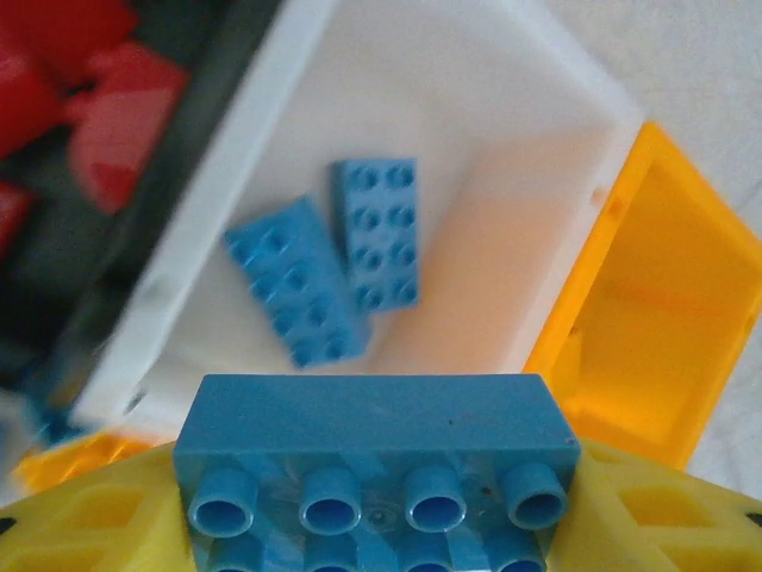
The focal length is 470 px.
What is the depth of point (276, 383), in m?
0.081
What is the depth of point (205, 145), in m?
0.109
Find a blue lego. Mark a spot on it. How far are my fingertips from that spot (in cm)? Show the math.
Where the fingertips would meet: at (378, 464), depth ~ 9.3 cm
Blue lego: at (374, 190), depth ~ 18.6 cm
Ahead = object depth - fingertip depth = 18.6 - 9.3 = 9.3 cm
Right of the fingertips ~ -0.1 cm
Down from the fingertips ~ -7.4 cm
Straight-line distance = sqrt(ahead**2 + right**2 + down**2) = sqrt(9.3**2 + (-0.1)**2 + (-7.4)**2) = 11.9 cm
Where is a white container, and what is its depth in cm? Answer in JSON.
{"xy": [519, 130], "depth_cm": 19.7}
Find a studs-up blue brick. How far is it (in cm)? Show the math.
Location: (337, 473)
Edge pixels: (176, 473), (573, 473)
Size in pixels = 573 - 176 = 397 px
True size ~ 6.1 cm
Distance = focal length * true size / size in pixels = 470 * 6.1 / 397 = 7.2 cm
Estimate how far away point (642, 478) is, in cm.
7.1
